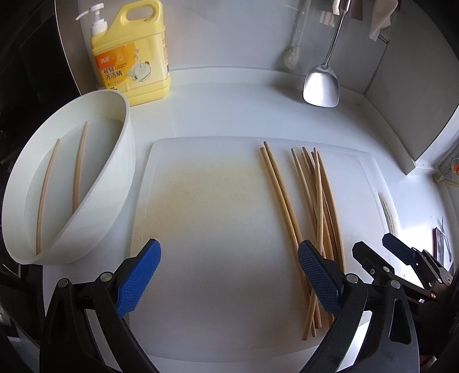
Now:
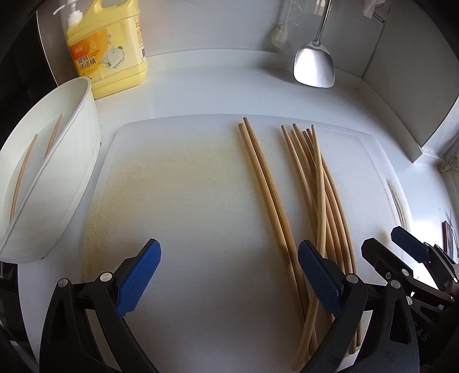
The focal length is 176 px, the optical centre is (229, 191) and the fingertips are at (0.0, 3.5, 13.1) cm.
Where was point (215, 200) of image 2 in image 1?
[245, 211]
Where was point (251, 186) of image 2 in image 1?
[271, 201]
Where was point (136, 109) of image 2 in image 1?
[165, 125]
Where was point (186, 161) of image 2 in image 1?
[221, 178]
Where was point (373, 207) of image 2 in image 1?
[365, 216]
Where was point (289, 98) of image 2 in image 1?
[299, 118]
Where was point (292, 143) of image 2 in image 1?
[300, 163]
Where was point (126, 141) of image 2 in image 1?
[164, 156]
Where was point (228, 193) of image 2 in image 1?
[255, 206]
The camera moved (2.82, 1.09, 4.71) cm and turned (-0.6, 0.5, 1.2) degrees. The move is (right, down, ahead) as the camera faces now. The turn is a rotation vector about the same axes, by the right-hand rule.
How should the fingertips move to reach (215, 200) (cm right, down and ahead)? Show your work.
Match in image 1: (245, 211)
Lens distortion: small
Corrected for the turn = (245, 211) rotated by (0.6, -0.5, -1.2) degrees = (244, 209)
Shift in x = 244 - 215 = 29 px
Pixels from centre = 244 - 229 = 15 px
Depth = (focal length × move right - pixels from centre × move ahead) / shift = (176 × 2.82 - 15 × 4.71) / 29 = (496.32 - 70.65) / 29 = 425.67 / 29 = 14.7 cm
Right of the camera = (x - centre x) × depth / focal length = (215 - 229) × 14.7 / 176 = -1.2 cm
Down from the camera = (y - centre y) × depth / focal length = (200 - 191) × 14.7 / 176 = 0.8 cm
Offset = (right, down, depth) - fingertips = (-1.2, 0.8, 14.7) - (0.0, 3.5, 13.1) = (-1.2, -2.7, 1.6) cm
Is that point where the fingertips would close? no
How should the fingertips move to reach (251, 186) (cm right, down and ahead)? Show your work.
Match in image 1: (271, 201)
Lens distortion: small
Corrected for the turn = (271, 201) rotated by (0.6, -0.5, -1.2) degrees = (270, 198)
Shift in x = 270 - 251 = 19 px
Pixels from centre = 270 - 229 = 41 px
Depth = (focal length × move right - pixels from centre × move ahead) / shift = (176 × 2.82 - 41 × 4.71) / 19 = (496.32 - 193.11) / 19 = 303.21 / 19 = 16.0 cm
Right of the camera = (x - centre x) × depth / focal length = (251 - 229) × 16.0 / 176 = 2.0 cm
Down from the camera = (y - centre y) × depth / focal length = (186 - 191) × 16.0 / 176 = -0.5 cm
Offset = (right, down, depth) - fingertips = (2.0, -0.5, 16.0) - (0.0, 3.5, 13.1) = (2.0, -4.0, 2.9) cm
Is that point where the fingertips would close? no
